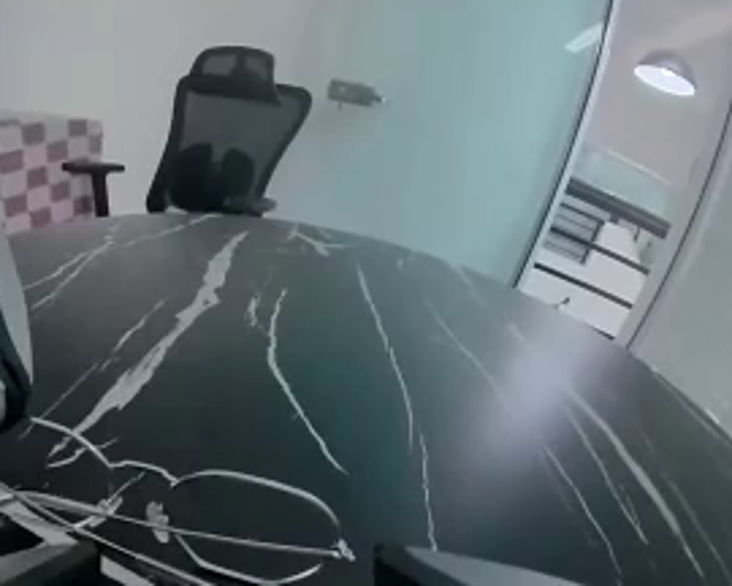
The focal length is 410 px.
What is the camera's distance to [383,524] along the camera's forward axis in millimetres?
159

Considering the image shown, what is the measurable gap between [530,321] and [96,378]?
17.53 inches

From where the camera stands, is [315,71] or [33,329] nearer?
[33,329]

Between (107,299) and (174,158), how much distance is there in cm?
138.6

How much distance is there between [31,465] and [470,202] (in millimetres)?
1661

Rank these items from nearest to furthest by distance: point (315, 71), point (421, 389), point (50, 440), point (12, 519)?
point (12, 519), point (50, 440), point (421, 389), point (315, 71)

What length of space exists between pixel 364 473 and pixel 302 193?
1597 mm

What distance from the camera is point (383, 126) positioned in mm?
1580

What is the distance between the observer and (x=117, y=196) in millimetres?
1767

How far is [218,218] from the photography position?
0.514 metres

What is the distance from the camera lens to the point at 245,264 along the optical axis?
1.259 ft

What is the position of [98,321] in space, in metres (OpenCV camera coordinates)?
(-0.167, 0.015, 0.221)

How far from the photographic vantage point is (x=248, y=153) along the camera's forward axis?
138.6cm

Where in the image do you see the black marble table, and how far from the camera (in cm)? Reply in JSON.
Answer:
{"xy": [540, 454], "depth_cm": 24.4}

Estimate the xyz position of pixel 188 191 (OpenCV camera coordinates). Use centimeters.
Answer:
(-64.0, -39.7, 141.8)

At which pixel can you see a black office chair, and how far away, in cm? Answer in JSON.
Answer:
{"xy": [229, 123], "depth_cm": 139.0}

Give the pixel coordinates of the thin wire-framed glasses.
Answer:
(218, 516)

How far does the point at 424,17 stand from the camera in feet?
4.762

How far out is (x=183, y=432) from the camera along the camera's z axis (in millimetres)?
166

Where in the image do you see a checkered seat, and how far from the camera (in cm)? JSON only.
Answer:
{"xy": [14, 153], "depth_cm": 89.4}

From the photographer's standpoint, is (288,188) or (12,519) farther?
(288,188)
